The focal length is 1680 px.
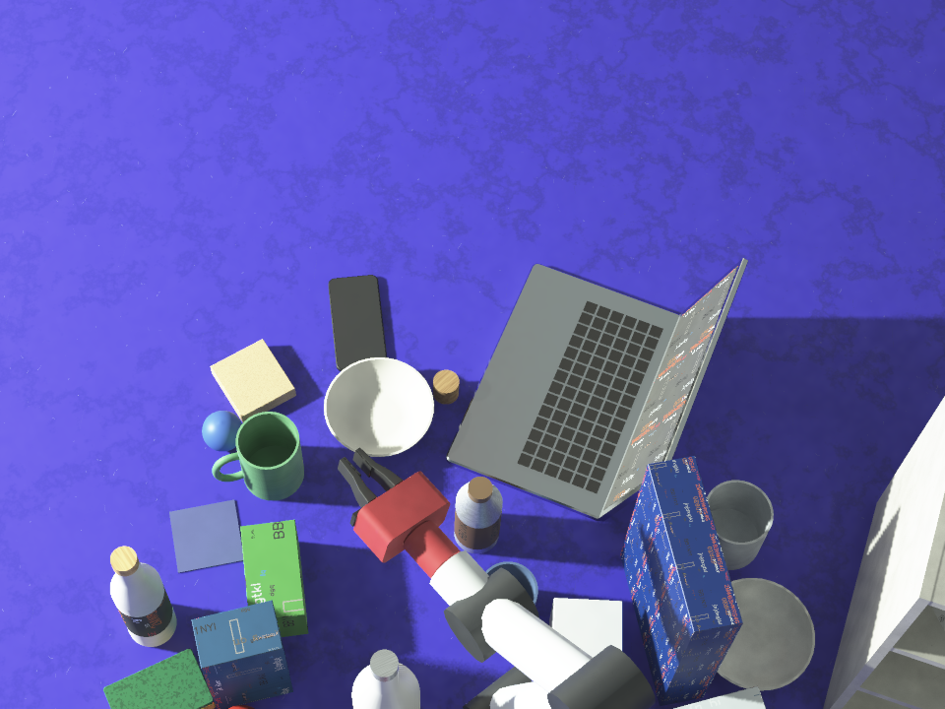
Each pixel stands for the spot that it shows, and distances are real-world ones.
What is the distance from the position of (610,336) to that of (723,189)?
30.2 centimetres

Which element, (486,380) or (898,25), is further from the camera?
(898,25)

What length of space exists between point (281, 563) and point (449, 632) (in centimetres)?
22.9

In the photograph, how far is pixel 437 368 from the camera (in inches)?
89.17

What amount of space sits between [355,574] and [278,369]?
30.0 centimetres

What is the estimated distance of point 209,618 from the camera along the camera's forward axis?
1.913m

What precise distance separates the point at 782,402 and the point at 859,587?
28.7 centimetres

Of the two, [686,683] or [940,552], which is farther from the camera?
[686,683]

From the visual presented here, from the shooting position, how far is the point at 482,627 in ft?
5.743

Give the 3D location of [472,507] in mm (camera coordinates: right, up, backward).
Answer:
(1, -186, -2041)

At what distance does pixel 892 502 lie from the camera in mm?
2051

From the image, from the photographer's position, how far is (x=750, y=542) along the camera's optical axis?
2.066 meters

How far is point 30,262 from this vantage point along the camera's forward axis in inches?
91.45

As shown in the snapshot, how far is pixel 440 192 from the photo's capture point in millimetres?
2394

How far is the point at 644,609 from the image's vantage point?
205.2 centimetres

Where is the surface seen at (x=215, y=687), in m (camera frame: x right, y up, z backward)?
(-0.300, -0.389, -1.960)

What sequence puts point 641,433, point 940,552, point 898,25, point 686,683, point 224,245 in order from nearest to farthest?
1. point 940,552
2. point 686,683
3. point 641,433
4. point 224,245
5. point 898,25
